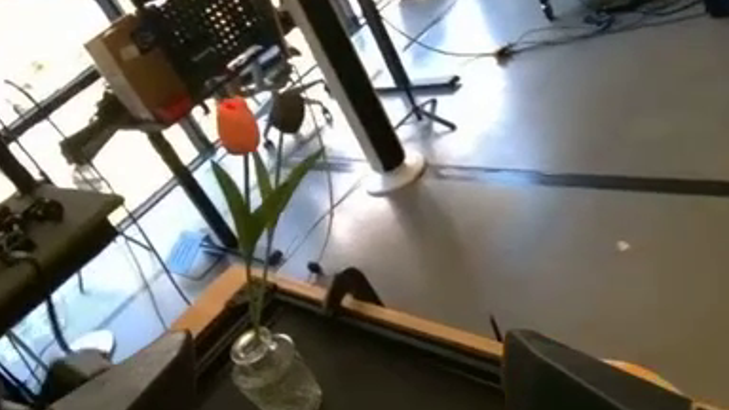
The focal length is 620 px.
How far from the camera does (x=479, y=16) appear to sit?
3909 millimetres

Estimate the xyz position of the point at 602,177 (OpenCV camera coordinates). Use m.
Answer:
(0.796, -0.088, 2.179)

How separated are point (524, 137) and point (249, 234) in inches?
87.32

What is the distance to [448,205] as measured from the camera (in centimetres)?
244.1

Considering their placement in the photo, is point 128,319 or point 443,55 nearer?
point 128,319

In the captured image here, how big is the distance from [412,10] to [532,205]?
2.823 m

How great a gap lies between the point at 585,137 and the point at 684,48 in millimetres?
607

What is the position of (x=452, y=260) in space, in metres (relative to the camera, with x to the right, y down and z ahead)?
(0.298, 0.196, 2.159)

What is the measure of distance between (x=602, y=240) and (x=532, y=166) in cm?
54.8

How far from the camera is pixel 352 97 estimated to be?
260.2 centimetres

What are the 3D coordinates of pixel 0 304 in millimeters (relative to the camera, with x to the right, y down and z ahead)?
(-583, 158, 926)

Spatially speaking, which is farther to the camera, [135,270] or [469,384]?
[135,270]

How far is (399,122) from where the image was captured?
127.02 inches

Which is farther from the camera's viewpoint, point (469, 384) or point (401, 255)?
point (401, 255)

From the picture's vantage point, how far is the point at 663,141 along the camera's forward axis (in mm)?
2199

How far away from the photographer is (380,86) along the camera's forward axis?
360.2 centimetres

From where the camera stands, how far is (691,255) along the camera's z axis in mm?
1749

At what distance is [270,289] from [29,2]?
319.4 centimetres

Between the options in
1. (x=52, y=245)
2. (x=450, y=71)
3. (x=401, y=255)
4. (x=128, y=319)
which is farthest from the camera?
(x=450, y=71)

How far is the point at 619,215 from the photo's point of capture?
1.994 m

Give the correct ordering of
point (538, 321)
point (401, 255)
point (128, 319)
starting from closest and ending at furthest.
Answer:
1. point (538, 321)
2. point (401, 255)
3. point (128, 319)

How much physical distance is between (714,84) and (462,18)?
1946 millimetres

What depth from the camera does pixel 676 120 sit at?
2.266 meters
